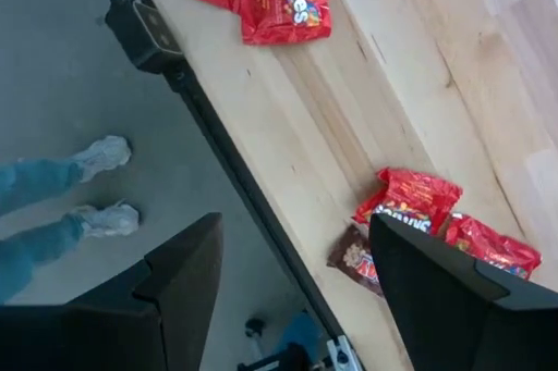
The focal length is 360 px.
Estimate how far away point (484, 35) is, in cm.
27.8
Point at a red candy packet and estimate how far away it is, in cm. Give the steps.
Position in the image: (282, 10)
Edges: (239, 11), (329, 11)
Apparent size = 329 − 239 = 90 px
Physical size ≈ 7.4 cm
Depth = focal length × physical size ÷ apparent size = 360 × 7.4 ÷ 90 = 29.6 cm
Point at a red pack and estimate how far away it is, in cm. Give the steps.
Position in the image: (474, 238)
Edges: (450, 225), (536, 268)
Apparent size = √((536 − 450)² + (268 − 225)²) = 96 px
Physical size ≈ 7.9 cm
Depth = focal length × physical size ÷ apparent size = 360 × 7.9 ÷ 96 = 29.6 cm
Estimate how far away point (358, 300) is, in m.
0.328
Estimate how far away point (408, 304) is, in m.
0.084
